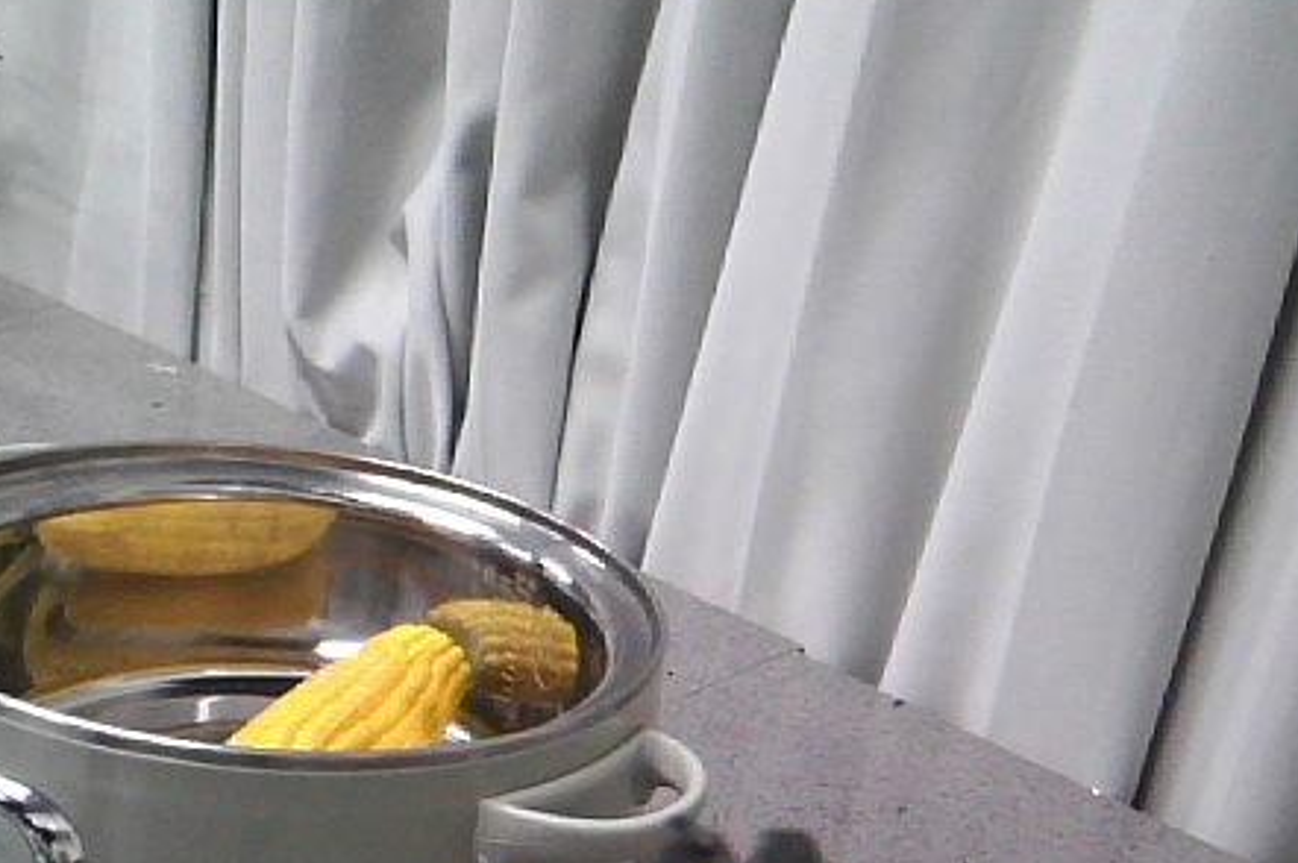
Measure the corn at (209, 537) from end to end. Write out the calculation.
Actual span ~ 9.9 cm
Endpoints: (36, 537), (321, 537)
Span in pixels = 321 - 36 = 285 px
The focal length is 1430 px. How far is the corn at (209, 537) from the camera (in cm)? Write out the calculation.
Depth = focal length * actual span / span in pixels = 1430 * 9.9 / 285 = 49.7 cm
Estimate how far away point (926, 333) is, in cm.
76.8
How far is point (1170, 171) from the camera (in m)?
0.654
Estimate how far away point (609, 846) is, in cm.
37.4
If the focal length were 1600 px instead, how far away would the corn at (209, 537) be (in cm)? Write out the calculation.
Depth = focal length * actual span / span in pixels = 1600 * 9.9 / 285 = 55.6 cm
